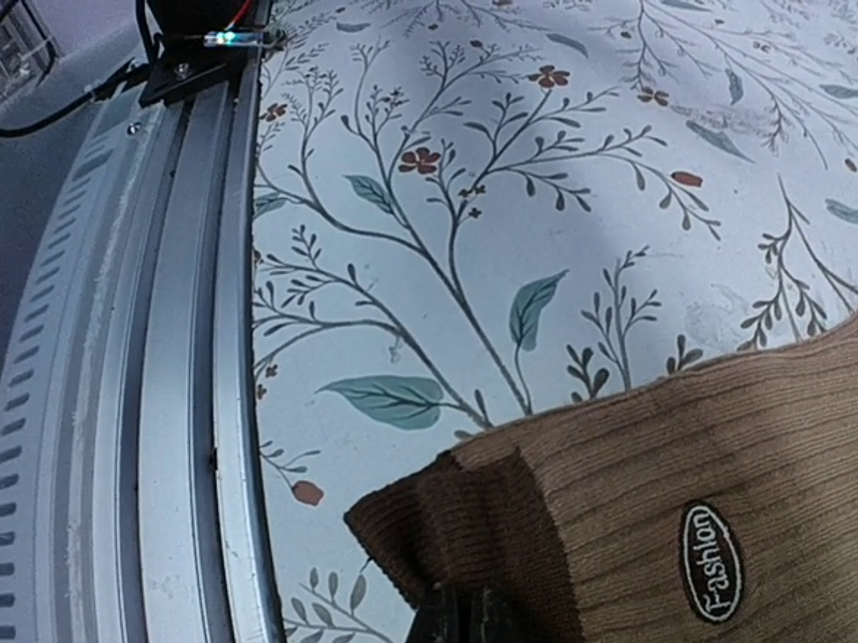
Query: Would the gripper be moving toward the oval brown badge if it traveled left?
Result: No.
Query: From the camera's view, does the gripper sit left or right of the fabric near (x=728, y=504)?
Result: Left.
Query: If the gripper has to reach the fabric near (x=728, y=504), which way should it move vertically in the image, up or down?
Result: Up.
